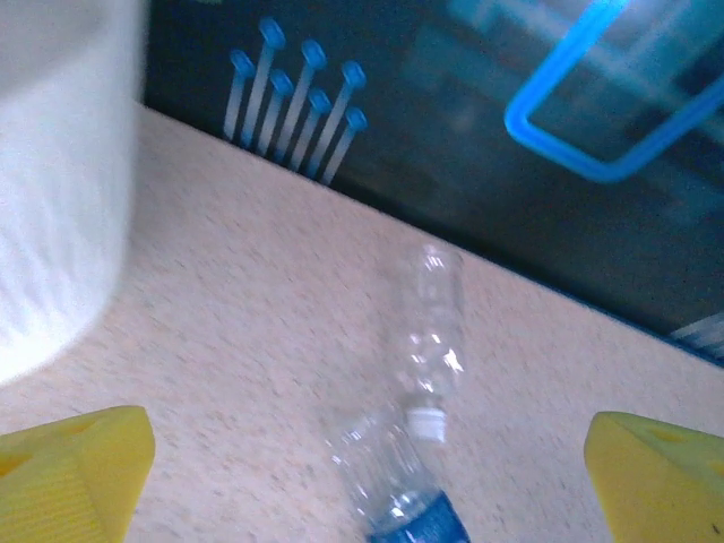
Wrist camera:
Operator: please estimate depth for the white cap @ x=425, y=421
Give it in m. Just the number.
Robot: 0.343
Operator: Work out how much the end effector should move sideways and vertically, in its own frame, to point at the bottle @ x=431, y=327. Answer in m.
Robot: 0.051 to the right and 0.133 down
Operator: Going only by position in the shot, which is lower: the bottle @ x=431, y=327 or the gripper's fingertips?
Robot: the gripper's fingertips
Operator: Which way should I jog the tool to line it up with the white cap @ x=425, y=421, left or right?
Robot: right
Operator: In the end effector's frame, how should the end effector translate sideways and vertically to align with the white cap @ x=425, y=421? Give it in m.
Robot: 0.045 to the right and 0.188 down
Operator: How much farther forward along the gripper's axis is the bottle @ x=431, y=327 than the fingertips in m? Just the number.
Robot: 0.235
